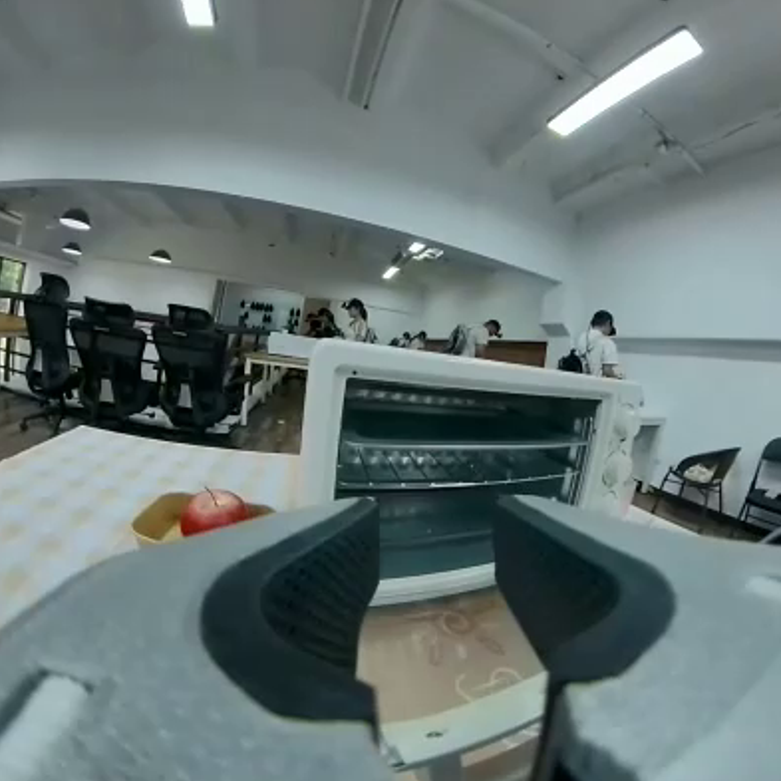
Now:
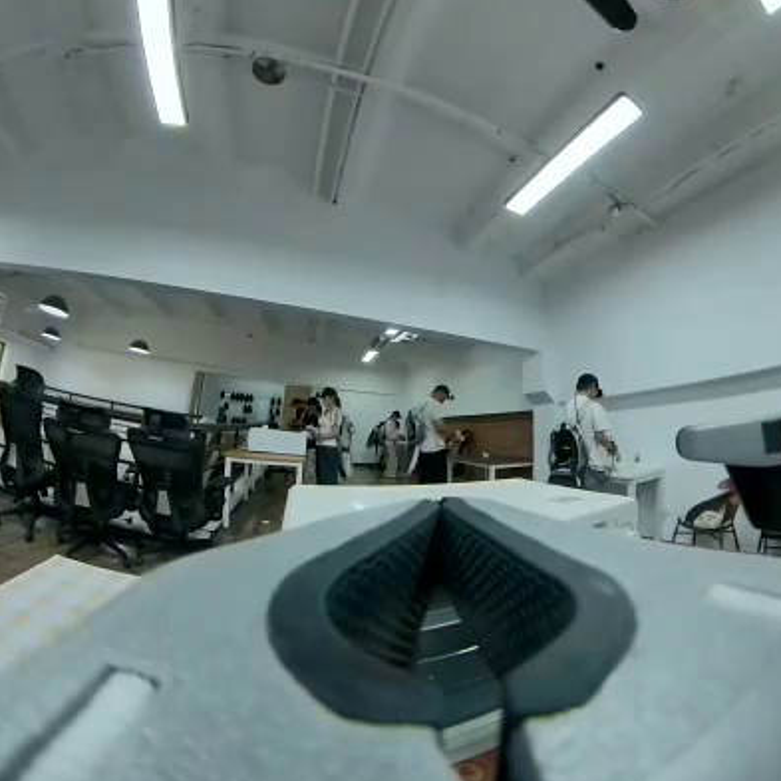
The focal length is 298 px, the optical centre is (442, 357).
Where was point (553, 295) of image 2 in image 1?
[585, 227]
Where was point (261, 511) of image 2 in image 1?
[276, 412]
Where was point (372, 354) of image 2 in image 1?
[393, 271]
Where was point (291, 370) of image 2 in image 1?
[311, 283]
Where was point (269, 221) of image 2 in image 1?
[296, 125]
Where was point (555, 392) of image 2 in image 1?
[572, 326]
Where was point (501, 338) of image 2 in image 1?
[526, 264]
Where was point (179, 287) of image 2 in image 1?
[203, 191]
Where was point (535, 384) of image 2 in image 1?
[553, 315]
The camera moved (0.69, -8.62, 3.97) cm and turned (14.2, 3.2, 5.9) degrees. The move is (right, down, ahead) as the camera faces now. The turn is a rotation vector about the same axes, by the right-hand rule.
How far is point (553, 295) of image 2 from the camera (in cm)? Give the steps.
Same point in image 1: (585, 227)
Lens distortion: too large to triangulate
Depth: about 371.9 cm
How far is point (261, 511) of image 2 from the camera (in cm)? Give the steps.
Same point in image 1: (276, 412)
Lens distortion: too large to triangulate
Depth: about 289.3 cm
